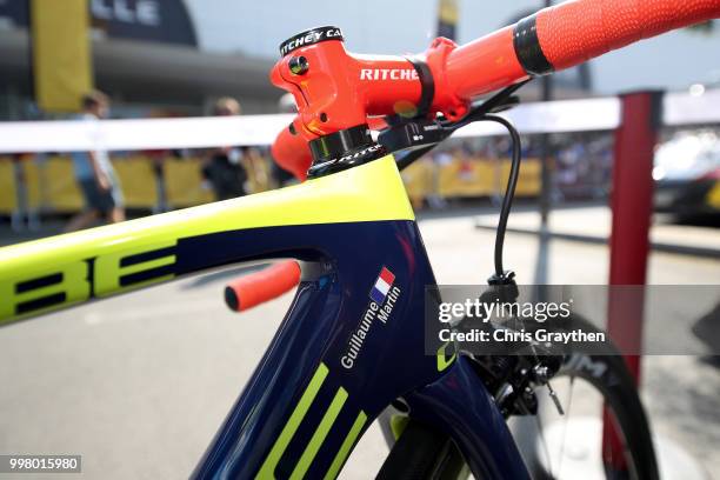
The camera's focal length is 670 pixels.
**Question:** Please report the distance between the lens and the 'guillaume martin' decal at pixel (x=372, y=313).
[1] 104 cm
[2] 53 cm
[3] 204 cm
**Answer:** 2

**Question:** the 'guillaume martin' decal at pixel (x=372, y=313) how wide
[1] 2 cm
[2] 3 cm
**Answer:** 1

**Question:** Determine the distance from the 'guillaume martin' decal at pixel (x=372, y=313) to the brake cable at pixel (x=441, y=131).
[1] 27 cm
[2] 17 cm
**Answer:** 2

